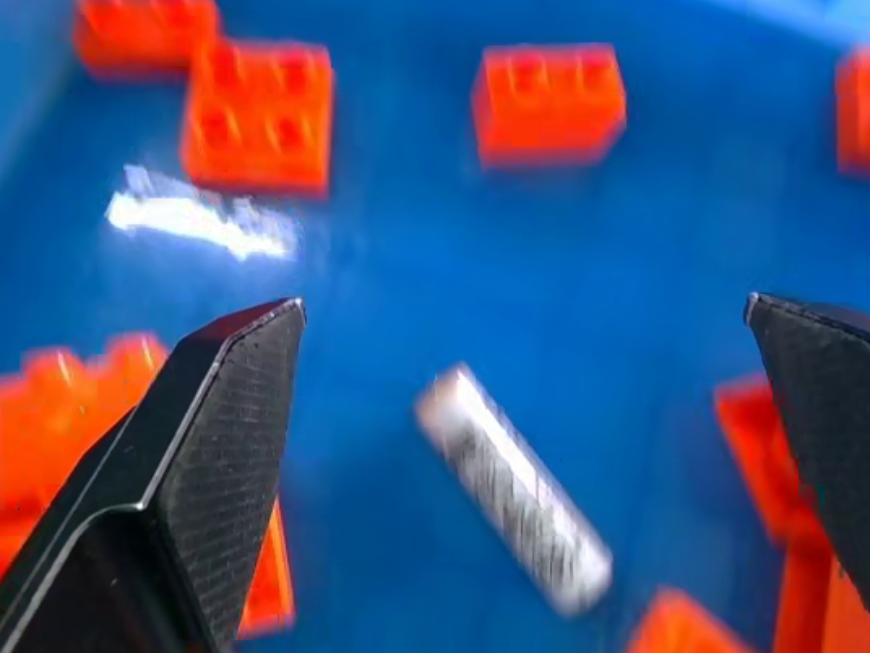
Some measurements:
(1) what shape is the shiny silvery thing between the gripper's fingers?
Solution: a cylinder
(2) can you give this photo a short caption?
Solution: gripper above scattered toy bricks
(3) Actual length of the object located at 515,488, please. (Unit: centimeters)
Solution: 5.9
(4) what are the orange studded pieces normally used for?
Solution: building toy models
